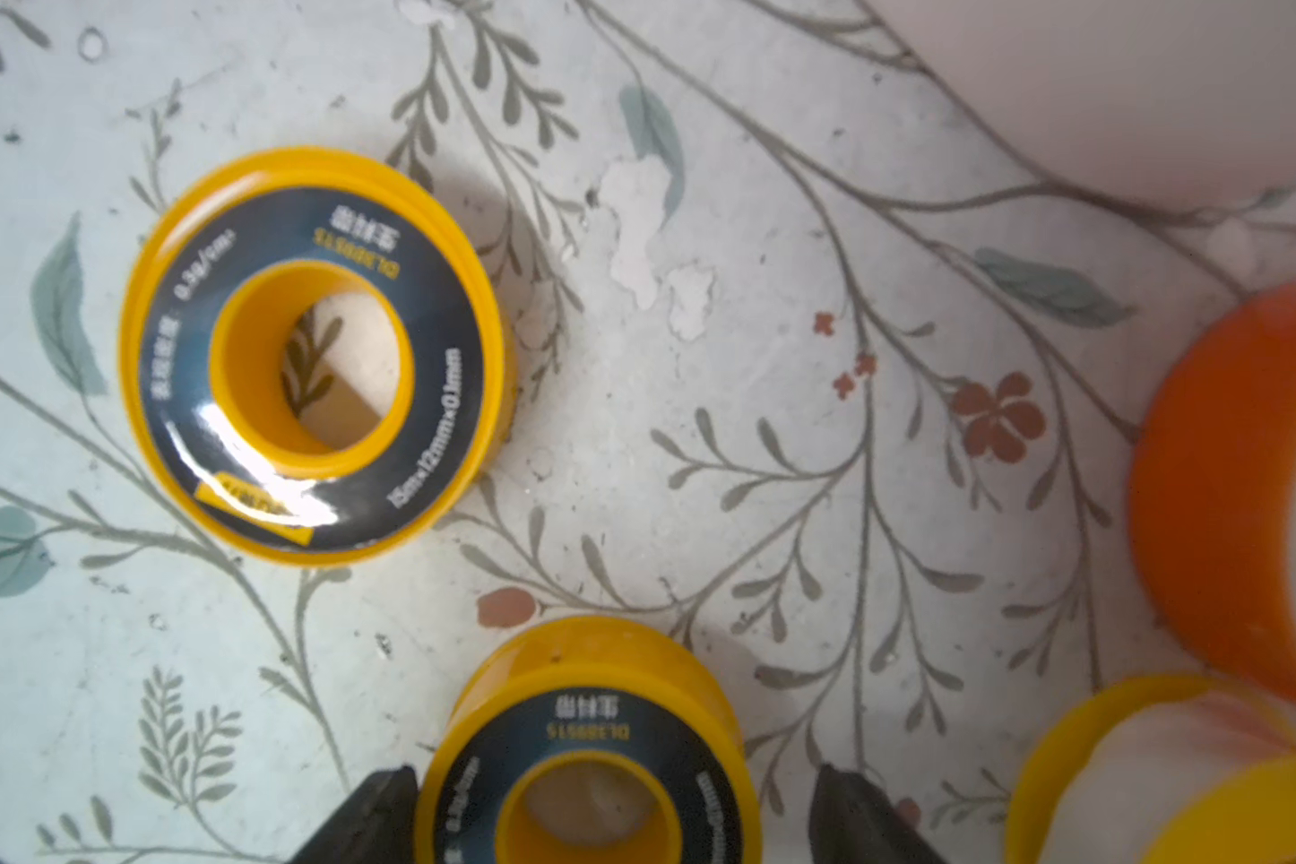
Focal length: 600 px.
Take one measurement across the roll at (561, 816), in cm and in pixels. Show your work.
True span ~ 5.1 cm
Endpoints: (417, 816), (758, 816)
Apparent span = 758 - 417 = 341 px
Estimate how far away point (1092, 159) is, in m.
0.100
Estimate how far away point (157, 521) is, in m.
0.109
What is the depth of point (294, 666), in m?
0.111
